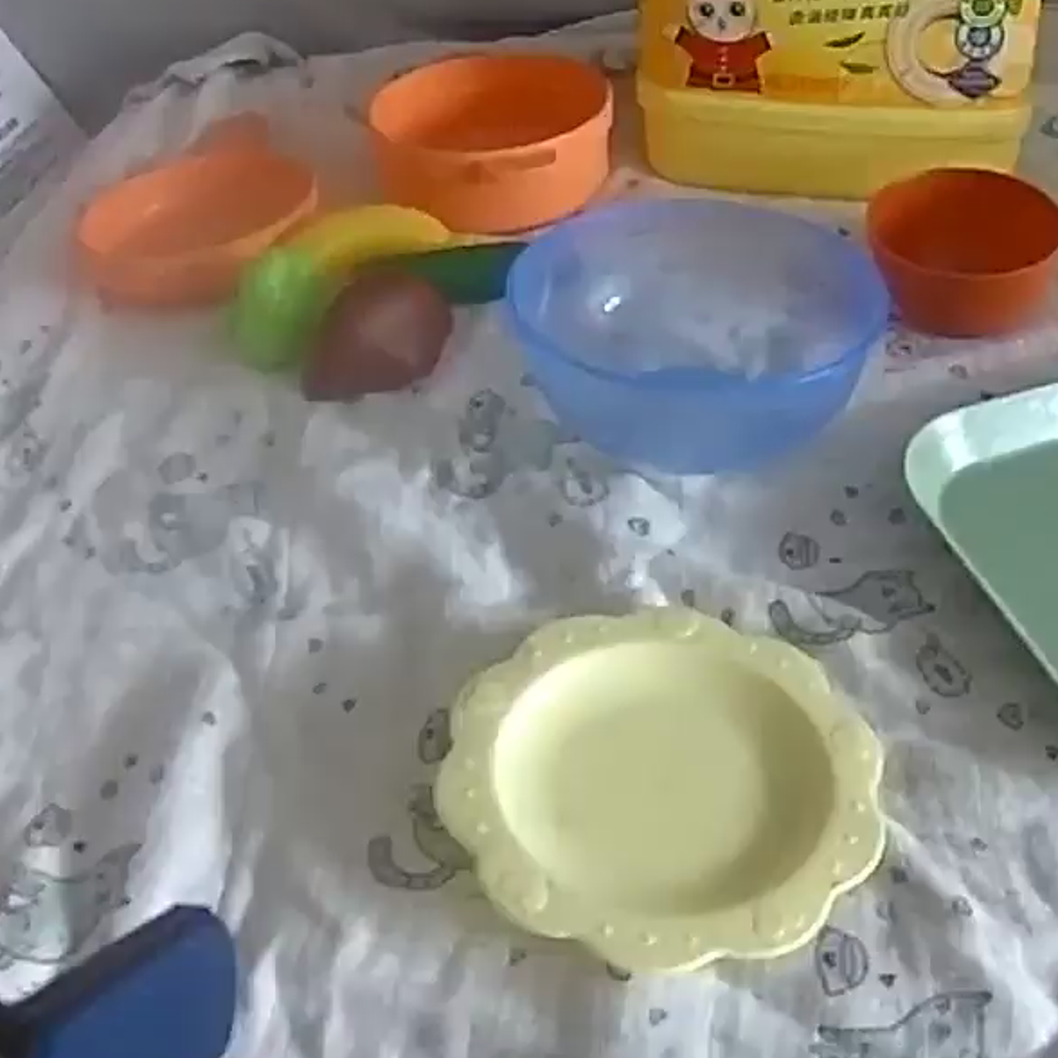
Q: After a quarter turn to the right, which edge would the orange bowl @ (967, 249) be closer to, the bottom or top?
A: Bottom.
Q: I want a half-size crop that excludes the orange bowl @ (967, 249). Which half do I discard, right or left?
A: Right.
